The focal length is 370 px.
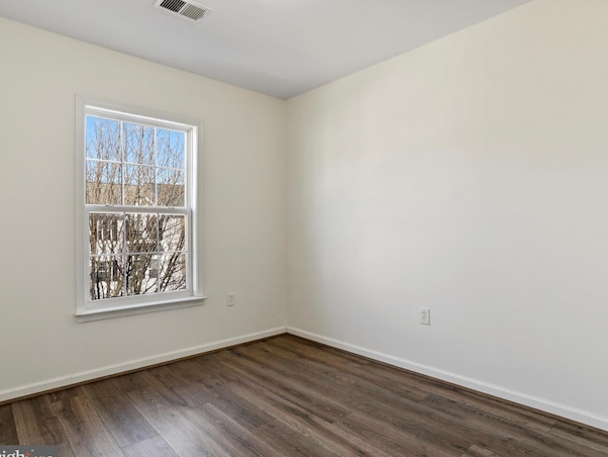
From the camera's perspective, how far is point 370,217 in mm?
3414

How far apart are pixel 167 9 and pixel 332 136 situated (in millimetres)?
1853

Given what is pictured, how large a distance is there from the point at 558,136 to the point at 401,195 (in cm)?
117

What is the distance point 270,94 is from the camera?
4.08m

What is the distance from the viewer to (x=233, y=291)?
12.5 feet

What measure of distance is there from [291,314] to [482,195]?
2.43 metres

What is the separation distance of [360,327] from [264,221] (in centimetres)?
151

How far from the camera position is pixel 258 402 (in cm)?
252

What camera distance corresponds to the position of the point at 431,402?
8.25 ft

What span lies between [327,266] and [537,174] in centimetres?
202

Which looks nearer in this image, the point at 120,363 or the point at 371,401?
the point at 371,401

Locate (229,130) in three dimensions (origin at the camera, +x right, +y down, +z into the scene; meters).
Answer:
(-0.76, -0.99, 3.77)

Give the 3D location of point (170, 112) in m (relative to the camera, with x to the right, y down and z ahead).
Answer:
(-1.21, -1.04, 3.33)

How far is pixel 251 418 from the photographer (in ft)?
7.61

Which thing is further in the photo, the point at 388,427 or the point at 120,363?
the point at 120,363

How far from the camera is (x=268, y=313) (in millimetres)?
4099

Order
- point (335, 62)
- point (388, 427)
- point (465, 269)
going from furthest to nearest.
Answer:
point (335, 62), point (465, 269), point (388, 427)

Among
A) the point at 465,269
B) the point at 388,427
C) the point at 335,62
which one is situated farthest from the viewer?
the point at 335,62

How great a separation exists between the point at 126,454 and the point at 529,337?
2.52 meters

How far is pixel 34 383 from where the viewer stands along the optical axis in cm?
263

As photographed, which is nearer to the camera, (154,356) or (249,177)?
(154,356)

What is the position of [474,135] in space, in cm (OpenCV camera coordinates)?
(125, -68, 273)

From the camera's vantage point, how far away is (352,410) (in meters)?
2.40
